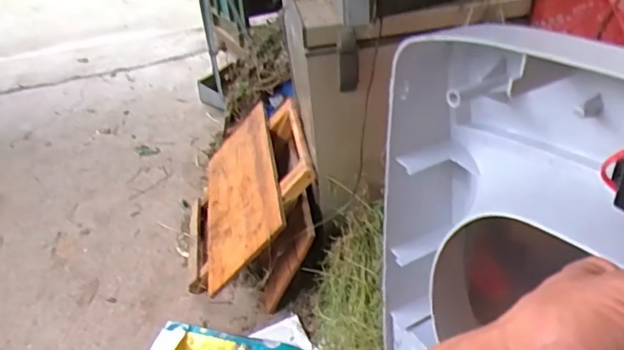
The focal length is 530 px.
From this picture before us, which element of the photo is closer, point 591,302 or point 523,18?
point 591,302

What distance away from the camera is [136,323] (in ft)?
5.54

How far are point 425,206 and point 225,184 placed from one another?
1.40 meters

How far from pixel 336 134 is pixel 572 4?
0.62 metres

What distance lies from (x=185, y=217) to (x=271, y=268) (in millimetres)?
658

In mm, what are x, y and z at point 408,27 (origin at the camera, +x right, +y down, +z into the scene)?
(217, -332, 1181)

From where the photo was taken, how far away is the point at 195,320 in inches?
63.53

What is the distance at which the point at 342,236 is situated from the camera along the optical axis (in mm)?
1467

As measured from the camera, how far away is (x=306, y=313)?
5.031ft

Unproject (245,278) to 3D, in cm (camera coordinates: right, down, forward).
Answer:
(-21.7, 33.6, 171.0)

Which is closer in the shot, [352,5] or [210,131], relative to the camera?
[352,5]

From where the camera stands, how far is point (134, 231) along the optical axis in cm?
193.9

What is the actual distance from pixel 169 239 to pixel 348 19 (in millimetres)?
1128

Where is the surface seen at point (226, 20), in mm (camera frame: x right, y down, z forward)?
(-460, -831, 2827)

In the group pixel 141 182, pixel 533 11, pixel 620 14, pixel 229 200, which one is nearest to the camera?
pixel 620 14

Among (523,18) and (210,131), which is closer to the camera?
(523,18)

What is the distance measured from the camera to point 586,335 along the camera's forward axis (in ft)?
0.74

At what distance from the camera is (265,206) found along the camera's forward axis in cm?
147.4

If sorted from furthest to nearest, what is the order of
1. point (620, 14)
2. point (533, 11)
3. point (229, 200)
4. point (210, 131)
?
1. point (210, 131)
2. point (229, 200)
3. point (533, 11)
4. point (620, 14)

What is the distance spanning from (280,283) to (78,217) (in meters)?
1.04

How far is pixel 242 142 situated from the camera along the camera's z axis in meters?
1.85

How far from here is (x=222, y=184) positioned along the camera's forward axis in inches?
72.68

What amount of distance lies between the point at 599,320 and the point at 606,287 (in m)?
0.02
